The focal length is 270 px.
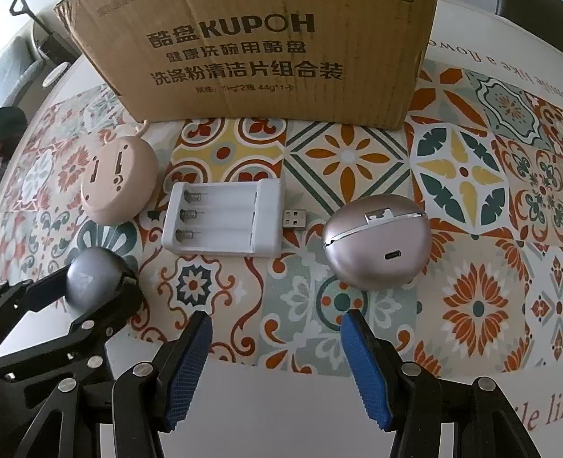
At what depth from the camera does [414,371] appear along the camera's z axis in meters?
0.071

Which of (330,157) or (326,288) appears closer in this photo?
(326,288)

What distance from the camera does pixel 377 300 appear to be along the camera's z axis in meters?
0.147

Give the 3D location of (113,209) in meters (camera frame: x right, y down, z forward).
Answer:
(-0.114, -0.015, 0.162)

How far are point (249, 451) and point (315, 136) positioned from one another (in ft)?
0.708

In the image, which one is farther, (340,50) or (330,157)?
(330,157)

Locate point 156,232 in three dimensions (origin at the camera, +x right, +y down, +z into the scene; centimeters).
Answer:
(-8.9, 0.1, 18.3)

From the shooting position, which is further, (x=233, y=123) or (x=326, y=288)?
(x=233, y=123)

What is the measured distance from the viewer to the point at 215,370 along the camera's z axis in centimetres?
14.4

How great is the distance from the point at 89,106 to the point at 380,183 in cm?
36.0

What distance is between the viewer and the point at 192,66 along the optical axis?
0.505ft

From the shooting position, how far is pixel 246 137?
20.1 cm

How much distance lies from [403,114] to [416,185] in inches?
2.03

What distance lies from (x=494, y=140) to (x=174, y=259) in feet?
0.903

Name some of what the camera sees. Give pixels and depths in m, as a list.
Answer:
- metallic egg-shaped case (377, 241): 0.131 m

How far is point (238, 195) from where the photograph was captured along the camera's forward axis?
173 millimetres

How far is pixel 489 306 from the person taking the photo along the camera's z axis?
13.4 cm

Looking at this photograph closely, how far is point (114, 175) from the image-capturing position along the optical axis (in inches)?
6.50
